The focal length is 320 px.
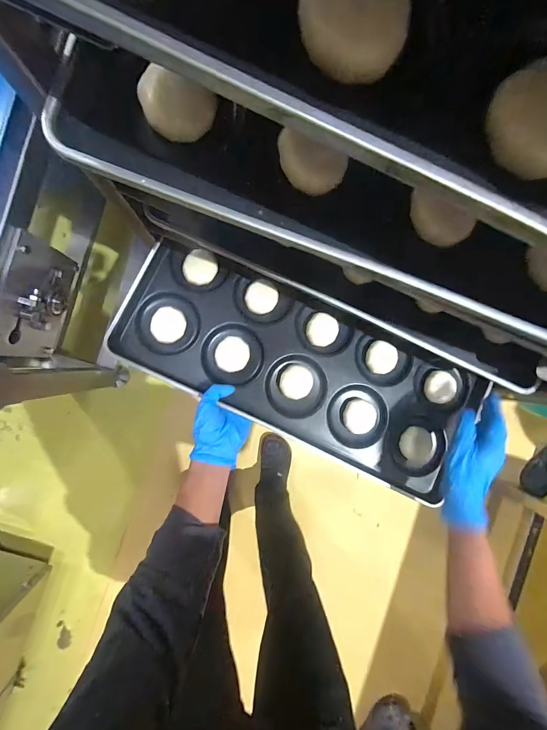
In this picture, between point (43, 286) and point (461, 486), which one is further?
point (43, 286)

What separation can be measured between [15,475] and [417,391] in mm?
1456

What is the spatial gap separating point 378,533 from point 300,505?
0.310m

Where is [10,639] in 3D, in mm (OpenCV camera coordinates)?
(-857, 893, 1046)

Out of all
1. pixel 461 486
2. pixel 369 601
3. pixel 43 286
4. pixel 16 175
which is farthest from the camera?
pixel 369 601

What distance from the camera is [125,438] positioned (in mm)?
1273

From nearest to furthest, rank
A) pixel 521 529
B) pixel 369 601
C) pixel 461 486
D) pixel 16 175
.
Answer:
pixel 461 486 → pixel 16 175 → pixel 521 529 → pixel 369 601

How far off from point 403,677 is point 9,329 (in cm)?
162.9

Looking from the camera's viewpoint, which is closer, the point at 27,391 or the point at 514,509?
the point at 27,391

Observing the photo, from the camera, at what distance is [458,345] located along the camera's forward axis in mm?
501

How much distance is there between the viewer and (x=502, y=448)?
43.7 centimetres

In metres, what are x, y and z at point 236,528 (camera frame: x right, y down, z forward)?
(-0.113, 0.494, 0.971)

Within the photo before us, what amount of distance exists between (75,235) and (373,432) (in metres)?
1.127

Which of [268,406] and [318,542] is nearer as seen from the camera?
[268,406]

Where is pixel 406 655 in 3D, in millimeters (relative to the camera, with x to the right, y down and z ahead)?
(500, 1089, 1206)

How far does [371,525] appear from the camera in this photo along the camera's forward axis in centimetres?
123.9

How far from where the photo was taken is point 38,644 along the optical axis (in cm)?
110.2

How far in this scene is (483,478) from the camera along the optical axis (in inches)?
16.46

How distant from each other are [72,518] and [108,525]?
134 millimetres

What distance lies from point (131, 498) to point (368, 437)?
114.1 cm

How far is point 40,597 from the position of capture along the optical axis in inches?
43.11

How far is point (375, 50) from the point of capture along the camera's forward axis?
0.165 m

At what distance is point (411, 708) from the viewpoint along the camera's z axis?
1.154 meters
